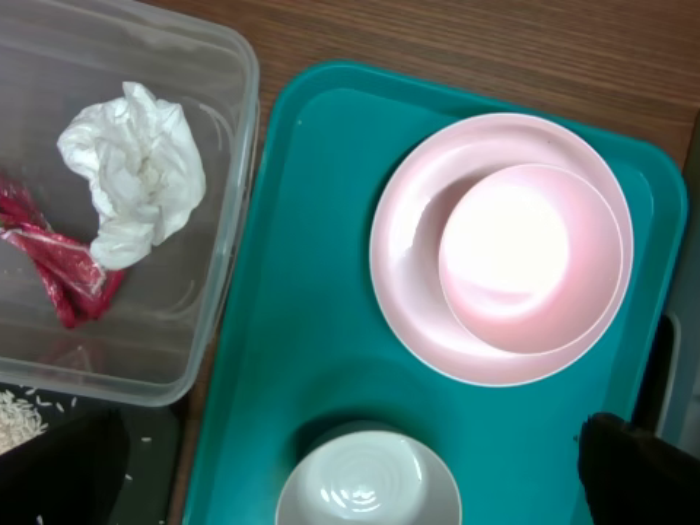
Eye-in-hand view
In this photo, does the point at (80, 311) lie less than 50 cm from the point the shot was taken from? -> yes
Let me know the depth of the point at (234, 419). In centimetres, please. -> 33.6 cm
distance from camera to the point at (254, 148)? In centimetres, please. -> 31.5 cm
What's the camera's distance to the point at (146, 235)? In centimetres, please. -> 27.6 cm
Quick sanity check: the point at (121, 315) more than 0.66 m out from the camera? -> no
